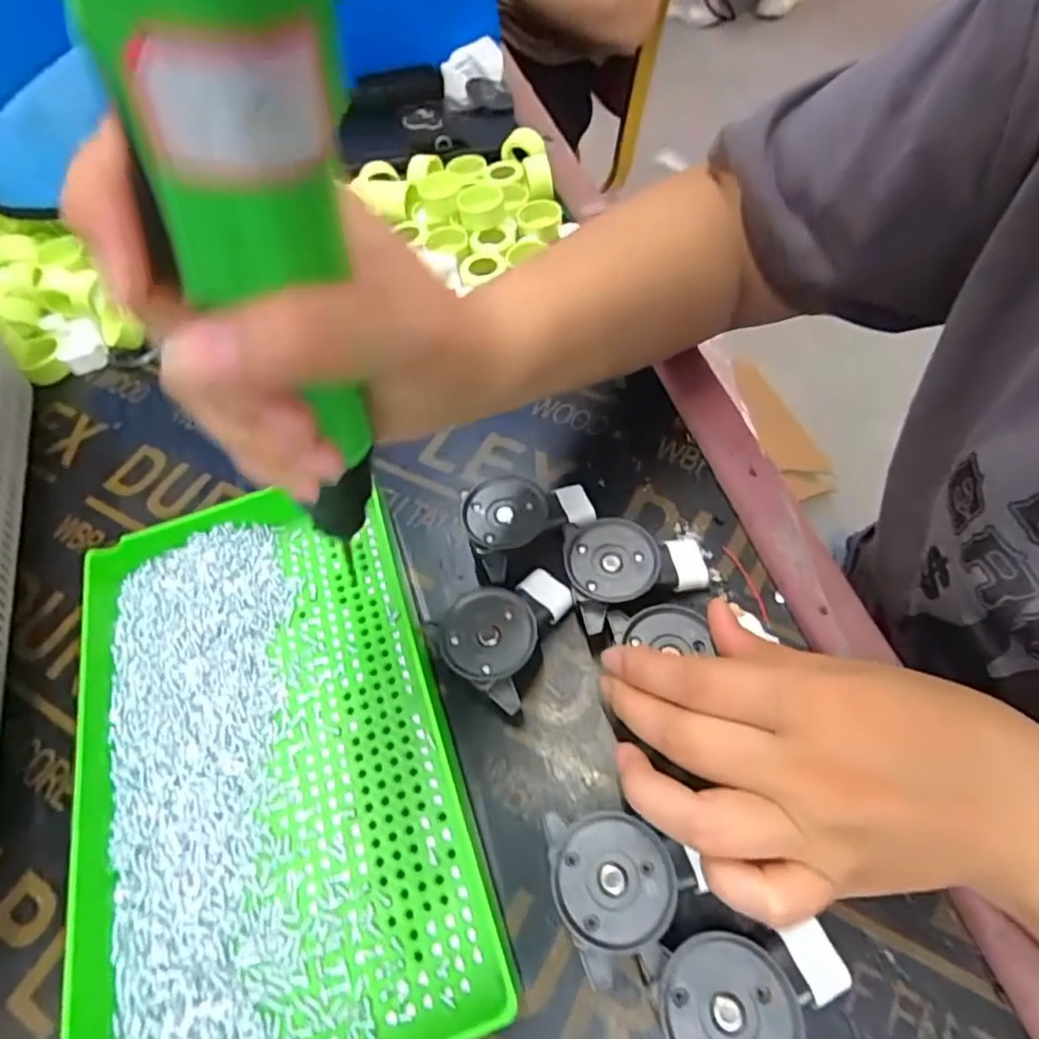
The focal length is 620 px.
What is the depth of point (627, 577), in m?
0.287
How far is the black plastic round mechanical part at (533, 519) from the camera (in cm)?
32.2
